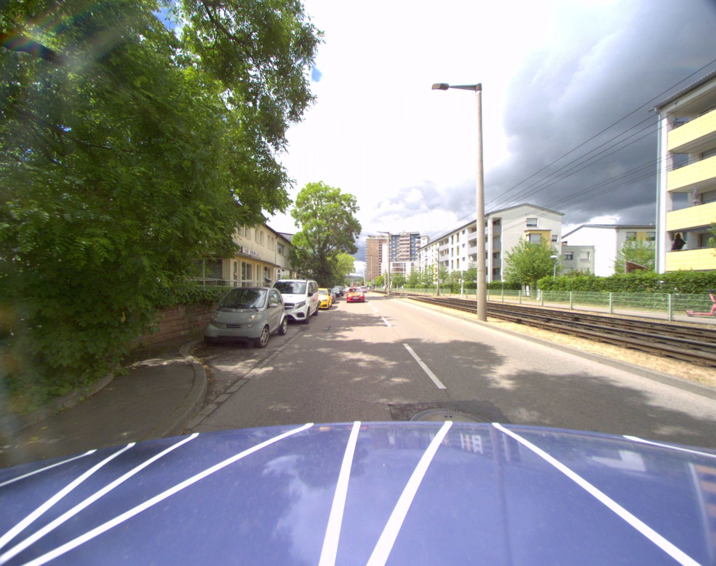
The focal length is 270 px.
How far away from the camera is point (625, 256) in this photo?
138 feet

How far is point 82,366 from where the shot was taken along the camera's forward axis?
3.12 m

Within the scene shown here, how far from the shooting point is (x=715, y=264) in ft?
52.4

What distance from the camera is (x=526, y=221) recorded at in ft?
147

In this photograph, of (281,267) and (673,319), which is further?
(281,267)

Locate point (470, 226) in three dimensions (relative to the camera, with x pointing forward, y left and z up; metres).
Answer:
(52.21, -21.76, 10.80)

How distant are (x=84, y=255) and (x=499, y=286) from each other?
4563cm

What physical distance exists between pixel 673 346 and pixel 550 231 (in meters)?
44.3

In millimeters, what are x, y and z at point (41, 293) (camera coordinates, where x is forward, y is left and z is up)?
(2848, 3341, -108)

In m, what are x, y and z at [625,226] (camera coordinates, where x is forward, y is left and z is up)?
(41.96, -41.40, 8.63)

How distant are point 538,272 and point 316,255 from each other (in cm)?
2345

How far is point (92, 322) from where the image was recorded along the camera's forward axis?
3141 mm

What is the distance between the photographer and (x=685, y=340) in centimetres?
809

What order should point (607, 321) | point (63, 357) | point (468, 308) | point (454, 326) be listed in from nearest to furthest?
1. point (63, 357)
2. point (454, 326)
3. point (607, 321)
4. point (468, 308)

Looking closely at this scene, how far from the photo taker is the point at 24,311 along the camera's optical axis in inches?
109

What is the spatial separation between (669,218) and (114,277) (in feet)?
93.9

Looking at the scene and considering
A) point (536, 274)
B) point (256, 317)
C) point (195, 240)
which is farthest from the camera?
point (536, 274)

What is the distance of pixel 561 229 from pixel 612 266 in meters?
9.32

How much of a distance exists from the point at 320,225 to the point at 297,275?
11.0 metres

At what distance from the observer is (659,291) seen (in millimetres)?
16166

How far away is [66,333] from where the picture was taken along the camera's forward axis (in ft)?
10.8

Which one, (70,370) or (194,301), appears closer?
(70,370)

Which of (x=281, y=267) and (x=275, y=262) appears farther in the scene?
(x=281, y=267)
